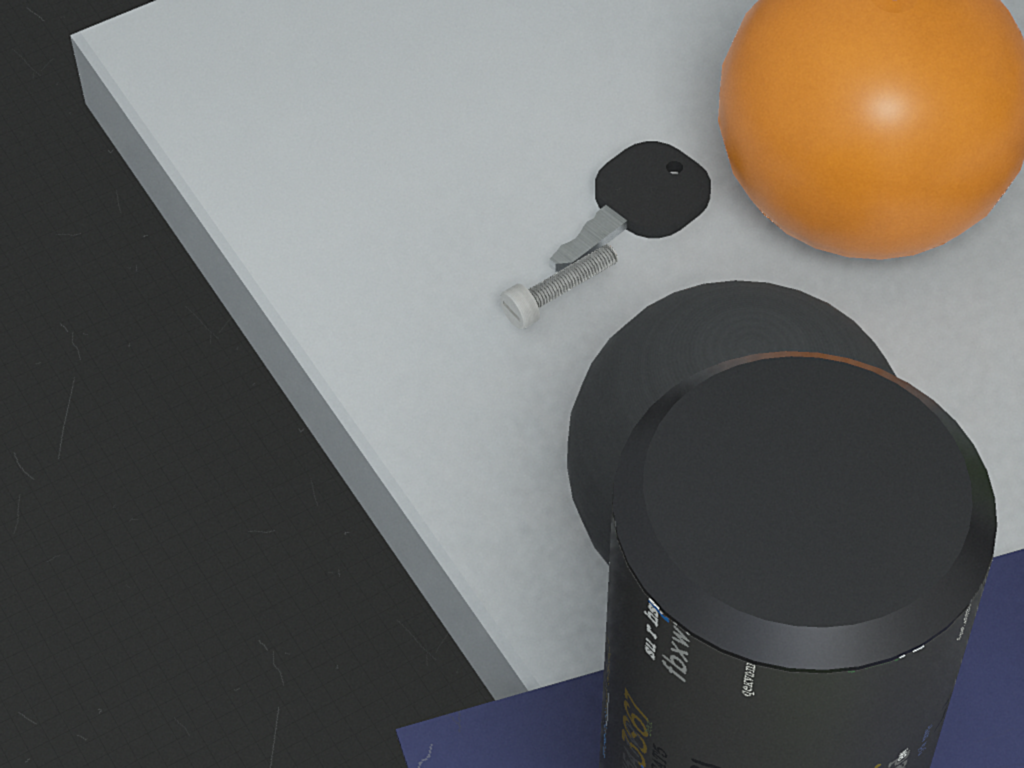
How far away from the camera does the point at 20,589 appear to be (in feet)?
3.935

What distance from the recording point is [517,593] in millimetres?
459

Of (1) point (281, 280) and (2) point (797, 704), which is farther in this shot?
(1) point (281, 280)

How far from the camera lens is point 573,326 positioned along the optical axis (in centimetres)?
50.0

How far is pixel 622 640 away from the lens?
1.062 feet

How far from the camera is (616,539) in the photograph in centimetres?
31.1

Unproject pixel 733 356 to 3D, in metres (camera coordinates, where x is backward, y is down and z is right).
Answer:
(-0.408, -0.005, 0.040)

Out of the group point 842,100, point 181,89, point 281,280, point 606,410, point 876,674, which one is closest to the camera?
point 876,674

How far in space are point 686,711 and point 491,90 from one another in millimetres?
257

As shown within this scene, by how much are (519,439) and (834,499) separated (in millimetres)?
179

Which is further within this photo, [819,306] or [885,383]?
[819,306]

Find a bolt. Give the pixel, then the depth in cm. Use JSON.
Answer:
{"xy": [535, 297], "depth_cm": 49.7}

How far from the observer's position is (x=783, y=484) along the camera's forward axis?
310mm

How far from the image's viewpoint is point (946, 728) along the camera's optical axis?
17.22 inches

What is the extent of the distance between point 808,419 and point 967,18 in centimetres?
18.3

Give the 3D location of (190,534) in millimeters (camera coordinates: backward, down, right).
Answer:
(-1220, 81, -173)

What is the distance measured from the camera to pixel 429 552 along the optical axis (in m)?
0.469

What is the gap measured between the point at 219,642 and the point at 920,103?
0.778 m
